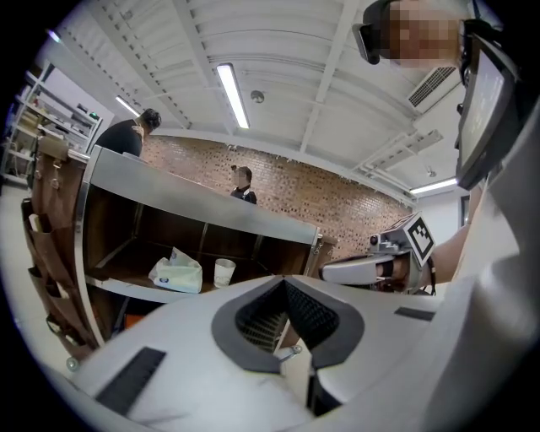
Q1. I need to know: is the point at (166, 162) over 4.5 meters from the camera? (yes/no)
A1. No

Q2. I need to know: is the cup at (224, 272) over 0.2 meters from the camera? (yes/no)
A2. Yes

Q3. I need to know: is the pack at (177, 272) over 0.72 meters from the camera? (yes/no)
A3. No

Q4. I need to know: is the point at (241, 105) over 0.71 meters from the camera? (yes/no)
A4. Yes

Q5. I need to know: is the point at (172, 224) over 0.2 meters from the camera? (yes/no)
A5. Yes

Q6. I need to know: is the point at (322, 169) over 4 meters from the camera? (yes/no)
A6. No

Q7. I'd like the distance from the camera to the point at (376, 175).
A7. Its depth is about 2.10 meters.

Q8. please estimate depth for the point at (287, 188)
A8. Looks like 2.41 meters.

